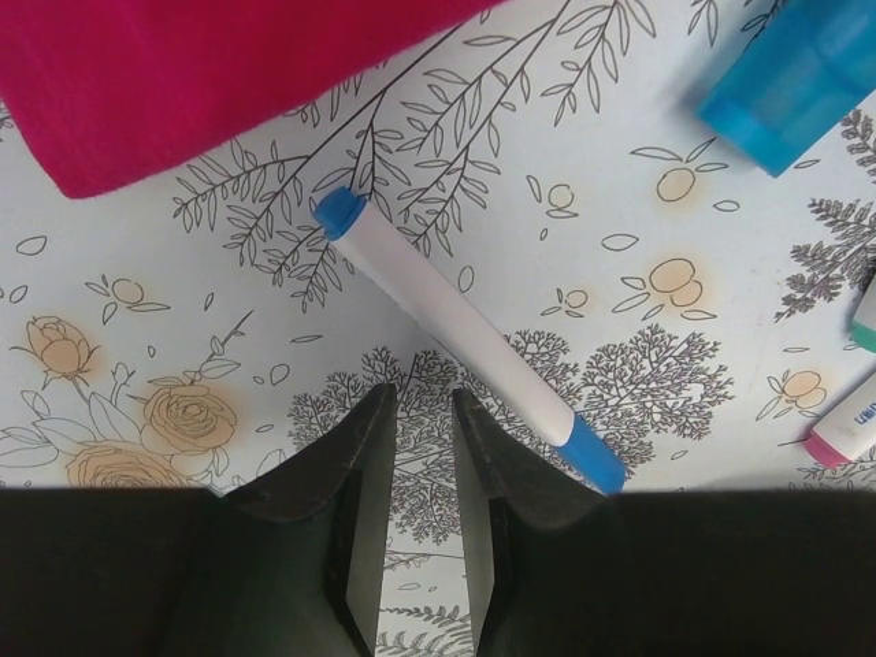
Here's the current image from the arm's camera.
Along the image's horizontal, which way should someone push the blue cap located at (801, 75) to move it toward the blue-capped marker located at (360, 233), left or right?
Left.
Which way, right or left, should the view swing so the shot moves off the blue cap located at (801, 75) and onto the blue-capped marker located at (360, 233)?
Left.
